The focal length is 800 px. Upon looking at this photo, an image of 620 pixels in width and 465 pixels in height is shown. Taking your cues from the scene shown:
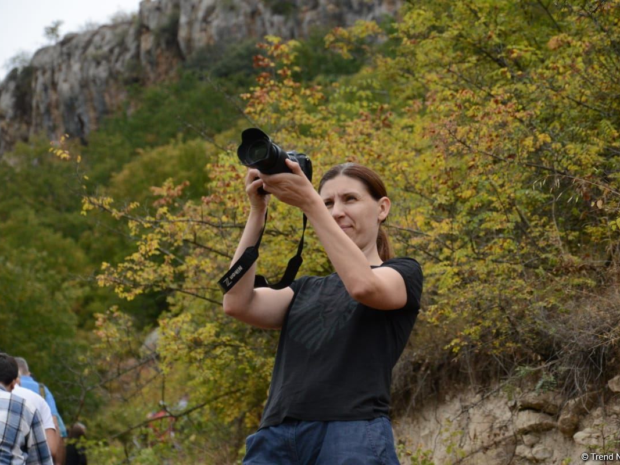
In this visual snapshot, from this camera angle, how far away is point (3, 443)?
15.1 feet

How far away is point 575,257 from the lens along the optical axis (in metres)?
6.25

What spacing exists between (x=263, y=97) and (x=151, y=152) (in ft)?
109

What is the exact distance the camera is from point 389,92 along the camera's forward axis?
15.8 meters

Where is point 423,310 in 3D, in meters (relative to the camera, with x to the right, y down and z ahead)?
(1.12, 0.77, 7.81)

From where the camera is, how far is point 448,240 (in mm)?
7638

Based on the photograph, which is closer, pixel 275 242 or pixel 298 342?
pixel 298 342

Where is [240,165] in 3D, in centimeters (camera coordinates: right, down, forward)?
(-76, -73, 871)

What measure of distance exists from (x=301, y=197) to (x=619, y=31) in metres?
6.11

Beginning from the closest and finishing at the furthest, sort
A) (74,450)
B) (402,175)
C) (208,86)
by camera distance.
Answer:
(402,175) < (74,450) < (208,86)

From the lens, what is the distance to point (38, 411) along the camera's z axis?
4988 millimetres

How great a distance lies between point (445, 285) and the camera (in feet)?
22.2

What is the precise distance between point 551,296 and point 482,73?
4.41 m

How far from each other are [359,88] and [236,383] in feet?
45.4

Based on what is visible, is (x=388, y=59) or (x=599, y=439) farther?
(x=388, y=59)

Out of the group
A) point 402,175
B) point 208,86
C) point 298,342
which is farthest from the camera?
point 208,86

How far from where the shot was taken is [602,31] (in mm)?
7747

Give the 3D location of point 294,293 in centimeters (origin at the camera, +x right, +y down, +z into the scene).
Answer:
(-5, 22, 289)

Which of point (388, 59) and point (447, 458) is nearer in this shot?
point (447, 458)

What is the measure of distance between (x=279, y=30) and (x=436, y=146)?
71502mm

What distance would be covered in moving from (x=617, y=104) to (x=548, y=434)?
3.26 metres

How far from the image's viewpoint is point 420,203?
8.11m

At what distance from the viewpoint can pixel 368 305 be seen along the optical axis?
246 centimetres
